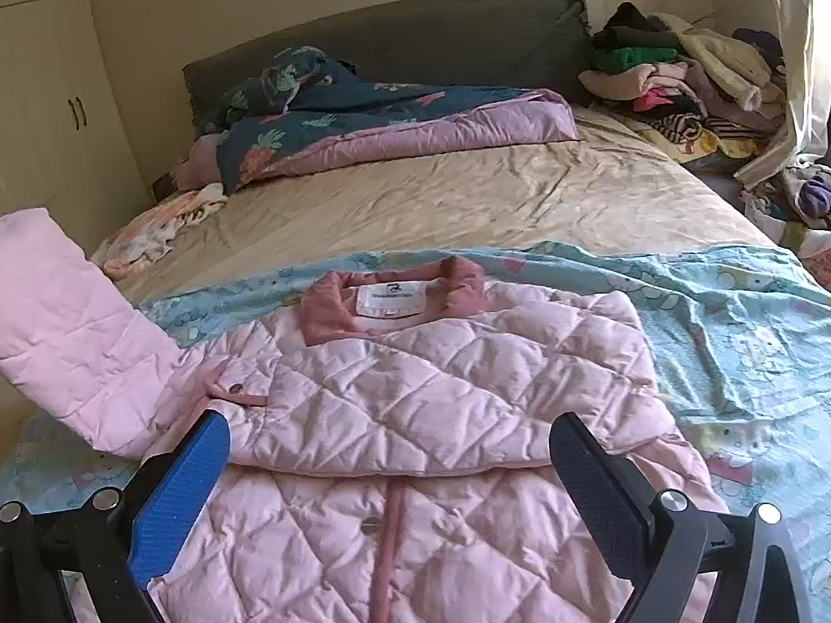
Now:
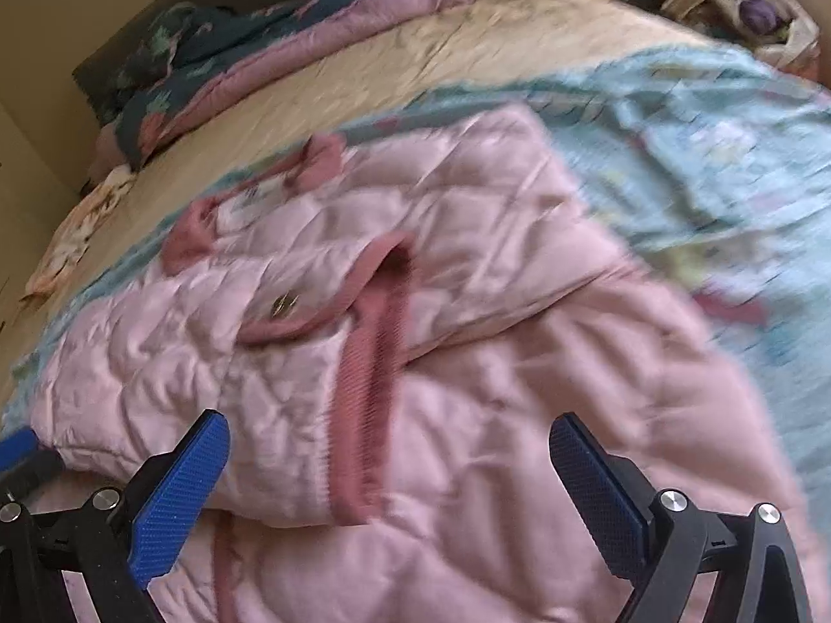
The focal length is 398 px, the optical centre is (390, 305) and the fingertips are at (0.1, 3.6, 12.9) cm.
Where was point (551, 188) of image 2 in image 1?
[644, 373]
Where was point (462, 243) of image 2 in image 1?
[586, 401]
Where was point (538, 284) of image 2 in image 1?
[625, 437]
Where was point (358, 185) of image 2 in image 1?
[511, 331]
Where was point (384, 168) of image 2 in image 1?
[532, 324]
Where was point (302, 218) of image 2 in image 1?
[463, 338]
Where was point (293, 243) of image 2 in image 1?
[452, 358]
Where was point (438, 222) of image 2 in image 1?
[570, 381]
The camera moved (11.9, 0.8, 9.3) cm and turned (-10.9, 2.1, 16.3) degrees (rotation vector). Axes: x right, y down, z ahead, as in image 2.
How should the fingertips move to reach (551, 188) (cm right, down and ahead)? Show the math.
Match in image 1: (644, 373)
Lens distortion: too large to triangulate
Depth by eye ≈ 21.9 cm
Right of the camera ≈ 9.8 cm
Down from the camera ≈ -7.1 cm
From the fingertips = (right, down, depth) - fingertips = (9.8, -7.1, 21.9) - (0.1, 3.6, 12.9) = (9.7, -10.7, 9.0) cm
Between the fingers? no
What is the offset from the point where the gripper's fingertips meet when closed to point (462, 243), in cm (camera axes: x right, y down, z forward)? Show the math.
Match in image 1: (586, 401)
Lens distortion: too large to triangulate
Depth by eye ≈ 21.1 cm
Right of the camera = (x - centre x) × depth / focal length = (462 - 390) × 21.1 / 398 = 3.8 cm
Down from the camera = (y - centre y) × depth / focal length = (243 - 305) × 21.1 / 398 = -3.3 cm
From the fingertips = (right, down, depth) - fingertips = (3.8, -3.3, 21.1) - (0.1, 3.6, 12.9) = (3.7, -6.9, 8.2) cm
Between the fingers? no
